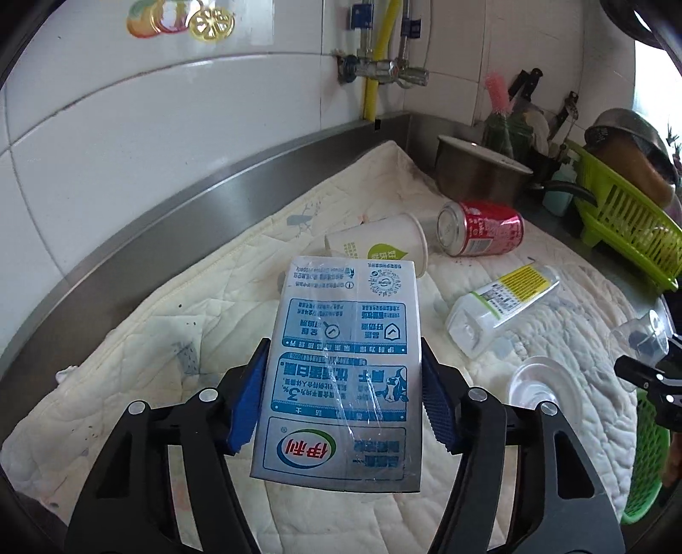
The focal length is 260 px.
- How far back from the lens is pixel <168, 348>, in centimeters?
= 17.1
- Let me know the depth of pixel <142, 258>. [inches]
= 5.8
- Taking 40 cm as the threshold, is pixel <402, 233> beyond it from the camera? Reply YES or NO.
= NO
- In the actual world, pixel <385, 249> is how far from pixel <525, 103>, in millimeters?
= 698
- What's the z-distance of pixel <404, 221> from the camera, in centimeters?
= 23.4
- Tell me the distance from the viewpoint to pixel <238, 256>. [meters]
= 0.230
